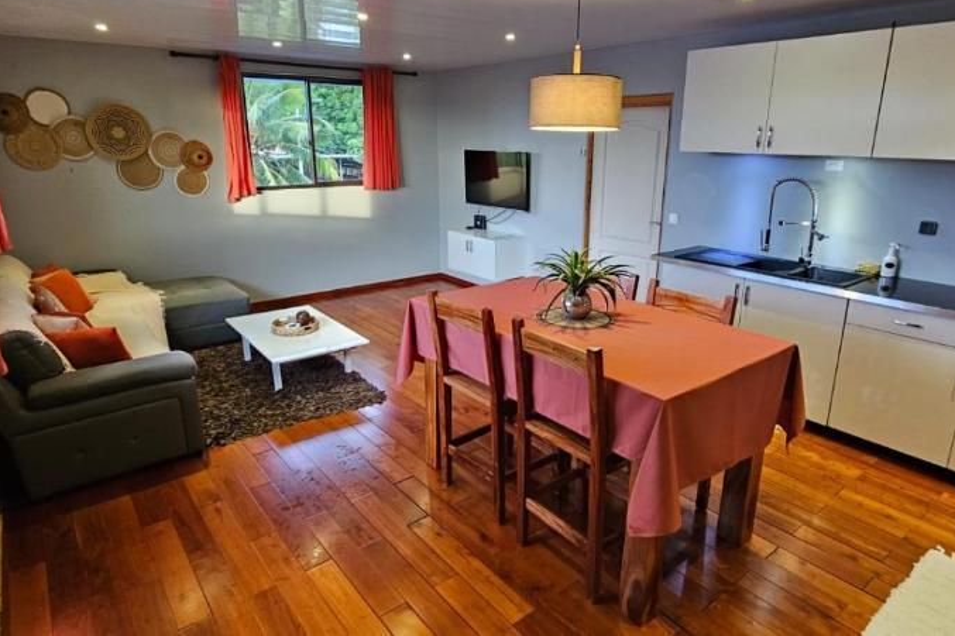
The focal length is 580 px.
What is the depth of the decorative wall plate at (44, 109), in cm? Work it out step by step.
Opposite edges: (25, 106), (69, 106)
Actual size ~ 34.5 cm
Size in the image = 69 - 25 = 44 px
Distance = focal length * actual size / size in the image = 580 * 34.5 / 44 = 454.8 cm
